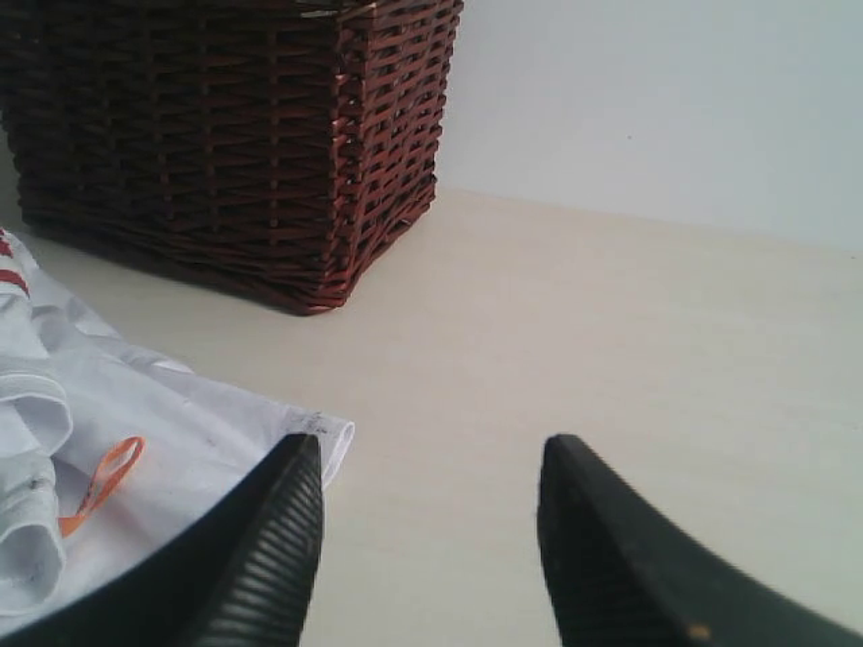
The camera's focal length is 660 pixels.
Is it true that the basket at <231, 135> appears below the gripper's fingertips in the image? no
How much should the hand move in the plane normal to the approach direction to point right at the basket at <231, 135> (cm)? 11.7 to the left, then 2.2 up
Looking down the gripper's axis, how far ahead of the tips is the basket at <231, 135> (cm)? 31.7
